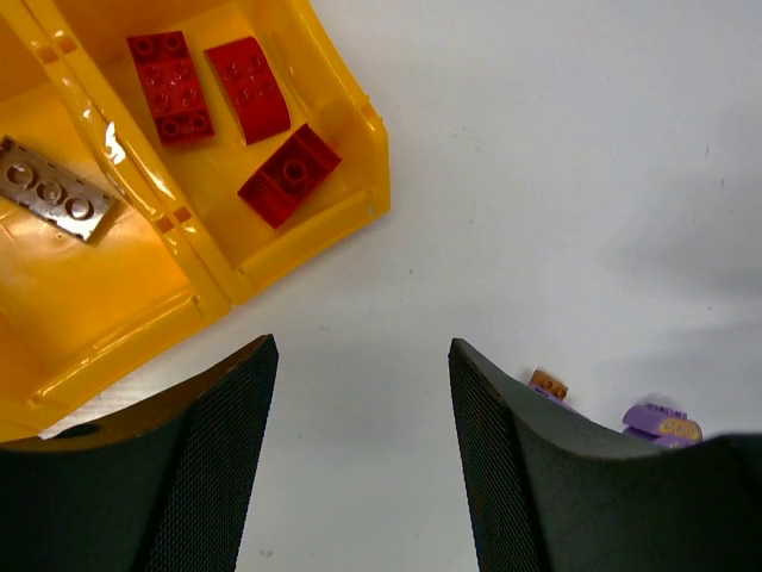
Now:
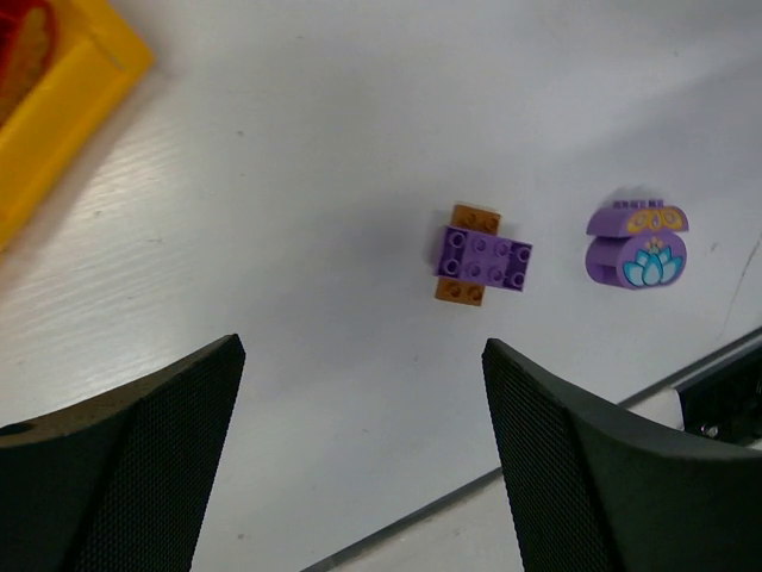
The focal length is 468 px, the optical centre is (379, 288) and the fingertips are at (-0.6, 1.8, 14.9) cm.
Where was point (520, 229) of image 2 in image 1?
[577, 402]
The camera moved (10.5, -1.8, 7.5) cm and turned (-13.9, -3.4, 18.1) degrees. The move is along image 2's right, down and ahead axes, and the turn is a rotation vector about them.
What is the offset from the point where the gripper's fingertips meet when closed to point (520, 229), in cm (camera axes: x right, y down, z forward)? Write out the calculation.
Same point in image 1: (577, 402)
Lens distortion: small
Without the rotation = (577, 402) rotated by (13.9, 3.4, -18.1) degrees = (616, 218)
Shift in x = 616 - 520 = 96 px
Pixels from centre = 616 - 379 = 237 px
Depth = (focal length * move right - pixels from centre * move ahead) / shift = (468 * 10.5 - 237 * 7.5) / 96 = (4914 - 1777.5) / 96 = 3136.5 / 96 = 32.7 cm
Right of the camera = (x - centre x) * depth / focal length = (520 - 379) * 32.7 / 468 = 9.9 cm
Down from the camera = (y - centre y) * depth / focal length = (229 - 288) * 32.7 / 468 = -4.1 cm
From the fingertips = (right, down, depth) - fingertips = (9.9, -4.1, 32.7) - (-0.6, 1.8, 14.9) = (10.5, -5.9, 17.8) cm
Between the fingers? no
